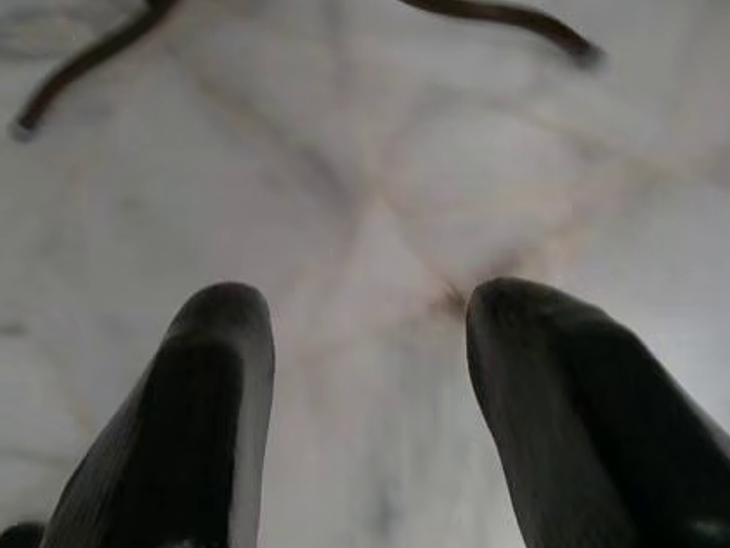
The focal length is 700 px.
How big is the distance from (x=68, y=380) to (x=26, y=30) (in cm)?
43.3

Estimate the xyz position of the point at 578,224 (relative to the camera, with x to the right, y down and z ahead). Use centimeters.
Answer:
(22.3, -5.2, 76.6)

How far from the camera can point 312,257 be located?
0.74 meters

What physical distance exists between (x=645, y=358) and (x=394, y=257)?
0.66 m

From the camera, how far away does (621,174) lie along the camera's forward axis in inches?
31.36

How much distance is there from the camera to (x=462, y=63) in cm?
81.6

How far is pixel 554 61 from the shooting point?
0.82 metres

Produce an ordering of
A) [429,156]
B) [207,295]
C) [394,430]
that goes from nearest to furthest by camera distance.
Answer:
[207,295], [394,430], [429,156]

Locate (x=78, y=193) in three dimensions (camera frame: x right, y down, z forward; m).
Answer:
(-0.329, -0.092, 0.776)

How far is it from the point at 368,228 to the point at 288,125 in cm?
15.8

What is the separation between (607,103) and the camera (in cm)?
81.9

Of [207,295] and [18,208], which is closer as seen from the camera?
[207,295]

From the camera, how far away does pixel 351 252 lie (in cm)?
73.9

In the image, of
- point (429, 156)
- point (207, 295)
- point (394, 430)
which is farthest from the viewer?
point (429, 156)

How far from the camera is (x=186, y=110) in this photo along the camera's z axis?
31.53 inches

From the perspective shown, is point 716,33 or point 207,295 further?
point 716,33

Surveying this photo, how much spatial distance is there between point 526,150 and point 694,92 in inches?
8.39

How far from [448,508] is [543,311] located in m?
0.61

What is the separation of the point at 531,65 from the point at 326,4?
24.9 centimetres

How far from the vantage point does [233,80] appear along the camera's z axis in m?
0.81

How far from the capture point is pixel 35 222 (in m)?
0.77

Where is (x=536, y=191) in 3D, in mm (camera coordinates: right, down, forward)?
(182, -88, 774)

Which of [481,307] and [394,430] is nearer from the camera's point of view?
[481,307]
